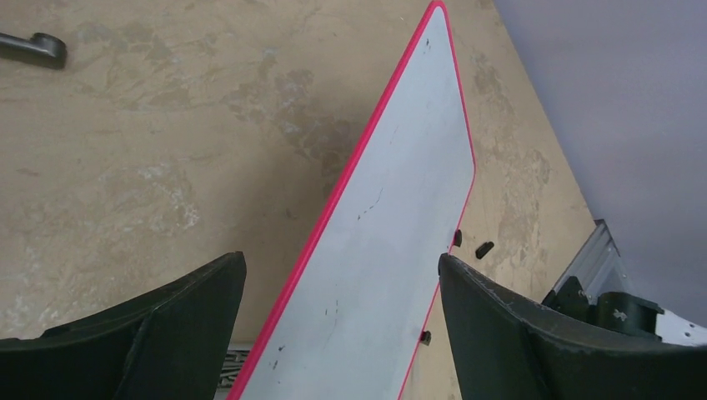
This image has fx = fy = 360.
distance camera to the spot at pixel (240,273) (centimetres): 14.6
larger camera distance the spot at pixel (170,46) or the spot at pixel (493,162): spot at pixel (493,162)
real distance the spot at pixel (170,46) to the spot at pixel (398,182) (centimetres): 29.4
